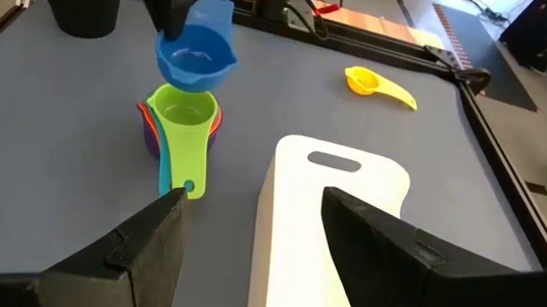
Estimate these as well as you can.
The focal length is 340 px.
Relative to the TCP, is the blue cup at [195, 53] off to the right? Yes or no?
no
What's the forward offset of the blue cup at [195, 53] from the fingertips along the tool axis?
about 20.2 centimeters
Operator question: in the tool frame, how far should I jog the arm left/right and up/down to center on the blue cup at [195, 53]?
left: 3.8 centimeters, up: 3.6 centimeters
